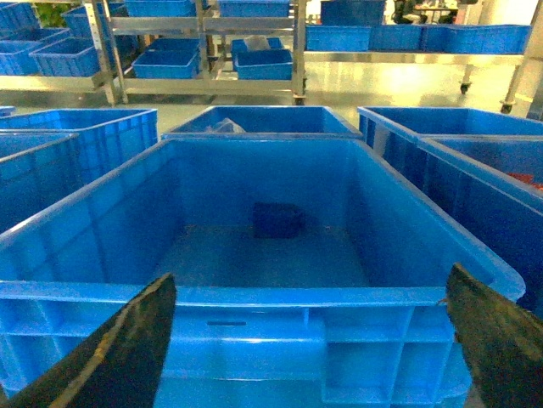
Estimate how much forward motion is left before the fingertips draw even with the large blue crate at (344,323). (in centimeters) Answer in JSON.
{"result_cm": 5.0}
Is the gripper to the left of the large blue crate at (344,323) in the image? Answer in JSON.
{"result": true}
